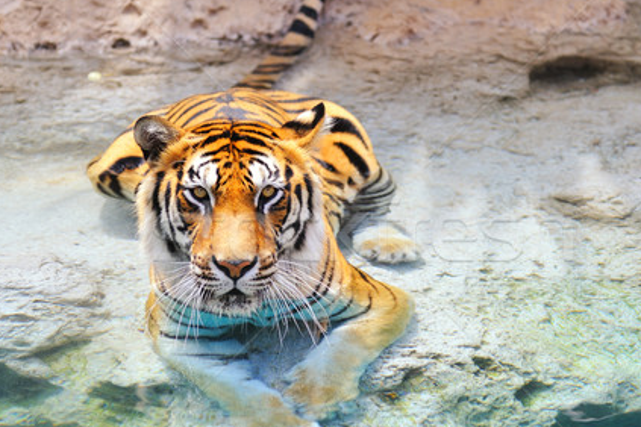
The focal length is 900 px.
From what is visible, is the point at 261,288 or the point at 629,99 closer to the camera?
the point at 261,288

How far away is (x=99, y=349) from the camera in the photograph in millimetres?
3165

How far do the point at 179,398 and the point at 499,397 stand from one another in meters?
1.04

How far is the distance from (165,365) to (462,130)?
97.6 inches

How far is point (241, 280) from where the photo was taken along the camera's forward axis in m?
2.74

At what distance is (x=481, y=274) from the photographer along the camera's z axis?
140 inches

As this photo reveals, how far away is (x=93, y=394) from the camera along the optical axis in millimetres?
2948

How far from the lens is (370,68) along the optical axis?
5.60 meters

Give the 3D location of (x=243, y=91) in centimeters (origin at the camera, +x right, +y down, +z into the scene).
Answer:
(-37, -58, 430)

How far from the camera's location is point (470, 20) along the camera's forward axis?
5.95 metres

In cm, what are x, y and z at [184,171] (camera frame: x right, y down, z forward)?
(-44, -13, 291)

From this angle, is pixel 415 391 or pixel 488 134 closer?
pixel 415 391

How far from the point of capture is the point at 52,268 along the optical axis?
3.55m

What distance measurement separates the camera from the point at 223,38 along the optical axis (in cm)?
589

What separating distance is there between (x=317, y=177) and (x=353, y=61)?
2672 millimetres

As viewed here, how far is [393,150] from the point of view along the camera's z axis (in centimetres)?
477

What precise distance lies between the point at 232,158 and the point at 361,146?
138cm

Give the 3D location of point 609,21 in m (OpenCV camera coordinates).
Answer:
(1.90, -1.26, 5.86)

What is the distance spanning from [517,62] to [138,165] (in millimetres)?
2611

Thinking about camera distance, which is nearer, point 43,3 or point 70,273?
point 70,273

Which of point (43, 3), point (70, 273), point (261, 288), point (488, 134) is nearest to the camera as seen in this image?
point (261, 288)

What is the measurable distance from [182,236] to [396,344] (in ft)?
2.71

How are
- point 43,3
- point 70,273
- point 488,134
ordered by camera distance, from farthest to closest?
point 43,3, point 488,134, point 70,273
